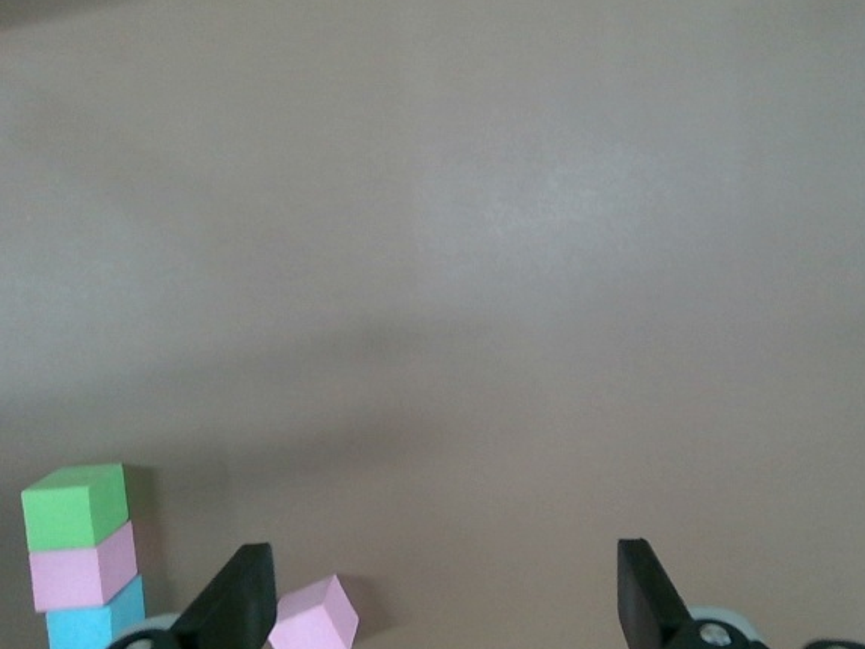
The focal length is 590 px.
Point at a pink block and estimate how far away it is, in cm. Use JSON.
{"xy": [85, 575], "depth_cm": 54.6}
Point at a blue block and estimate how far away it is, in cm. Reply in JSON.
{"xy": [79, 634], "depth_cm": 55.3}
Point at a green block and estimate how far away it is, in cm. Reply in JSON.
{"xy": [76, 506], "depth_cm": 54.0}
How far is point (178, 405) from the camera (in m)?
0.596
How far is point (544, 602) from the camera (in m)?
0.640
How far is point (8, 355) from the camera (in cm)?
58.2
